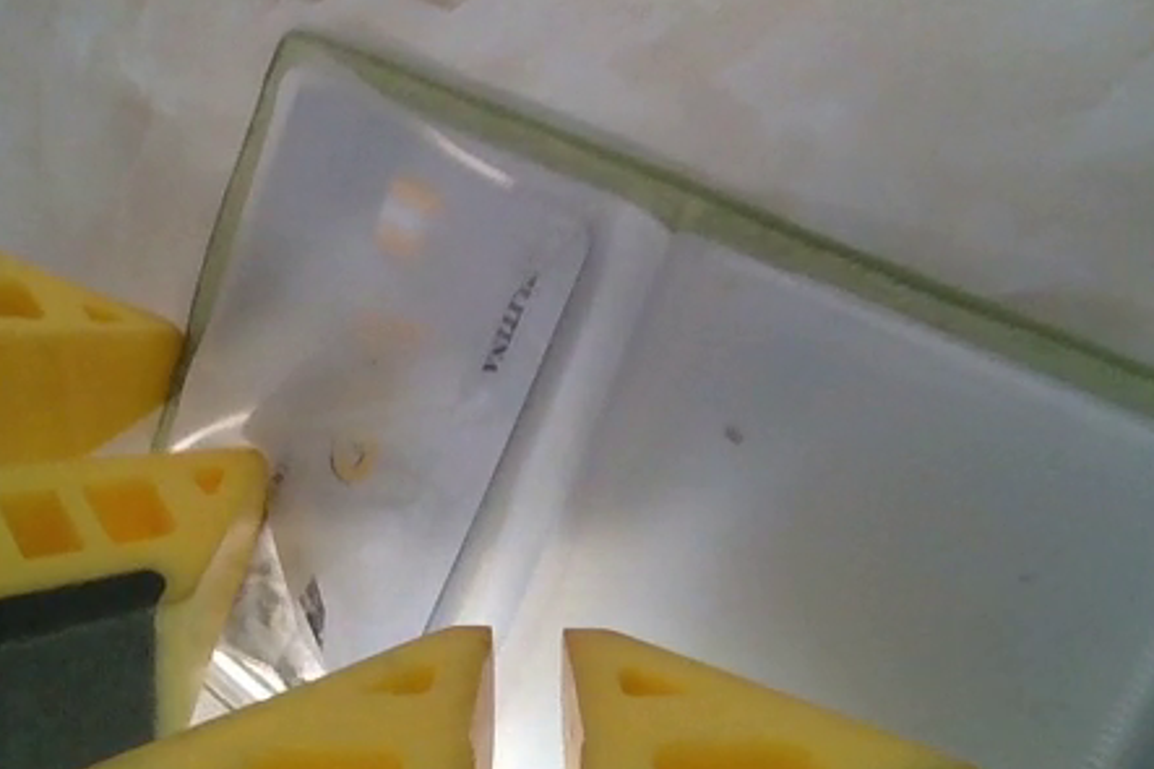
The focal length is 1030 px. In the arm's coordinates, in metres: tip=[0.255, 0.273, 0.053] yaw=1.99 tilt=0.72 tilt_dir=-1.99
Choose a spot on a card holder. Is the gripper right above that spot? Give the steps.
Card holder: at (915, 520)
Going straight down, the gripper lands at: (698, 589)
Error right in the picture ~ 0.025 m
Error up in the picture ~ 0.011 m
Picture right, in the arm's axes = (cos(yaw), sin(yaw)) = (cos(1.99), sin(1.99)) = (-0.407, 0.913)
Picture up, in the arm's axes = (-sin(yaw), cos(yaw)) = (-0.913, -0.407)
Move = error right * picture right + error up * picture up = 0.025 * (-0.407, 0.913) + 0.011 * (-0.913, -0.407) = (-0.020, 0.018) m
Goal = tip + move = (0.255, 0.273) + (-0.020, 0.018) = (0.235, 0.291) m
Distance to move = sqrt((-0.020)**2 + 0.018**2) = 0.027 m
Lined up (within 0.02 m)? 0.027 >= 0.02, so no
